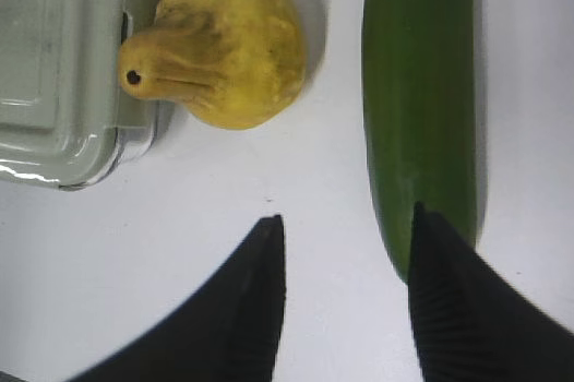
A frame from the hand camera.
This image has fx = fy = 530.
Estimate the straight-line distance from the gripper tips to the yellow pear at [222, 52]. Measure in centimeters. 12.1 centimeters away.
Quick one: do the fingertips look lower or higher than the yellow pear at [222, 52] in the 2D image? The fingertips are lower in the 2D image.
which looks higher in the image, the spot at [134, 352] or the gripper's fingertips The gripper's fingertips are higher in the image.
